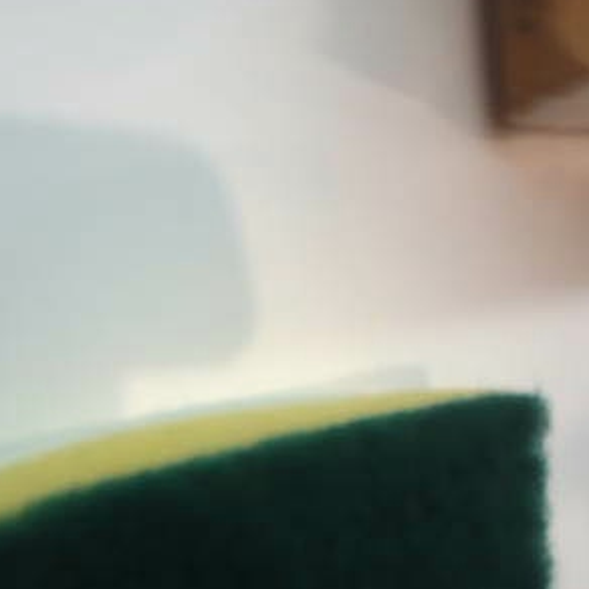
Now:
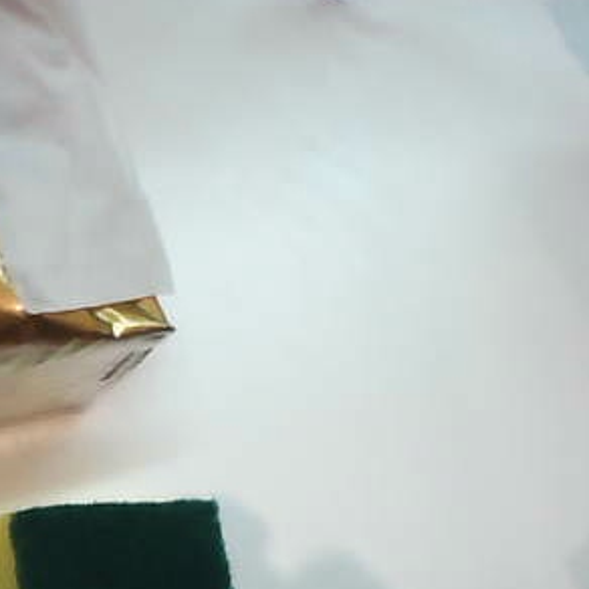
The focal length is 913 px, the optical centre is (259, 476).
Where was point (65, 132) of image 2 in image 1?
out of view
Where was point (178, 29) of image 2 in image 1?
out of view
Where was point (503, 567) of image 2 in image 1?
out of view
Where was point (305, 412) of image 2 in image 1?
out of view
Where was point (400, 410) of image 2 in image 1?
out of view
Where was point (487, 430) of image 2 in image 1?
out of view
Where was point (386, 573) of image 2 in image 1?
out of view
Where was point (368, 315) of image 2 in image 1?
out of view
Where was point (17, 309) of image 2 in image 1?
out of view
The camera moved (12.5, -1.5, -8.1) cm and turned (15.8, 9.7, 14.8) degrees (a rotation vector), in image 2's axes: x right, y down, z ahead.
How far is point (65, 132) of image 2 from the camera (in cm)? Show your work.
In image 1: out of view, so can't triangulate
Estimated depth ≈ 25.3 cm
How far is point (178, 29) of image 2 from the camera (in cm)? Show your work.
In image 1: out of view, so can't triangulate
Estimated depth ≈ 39.9 cm
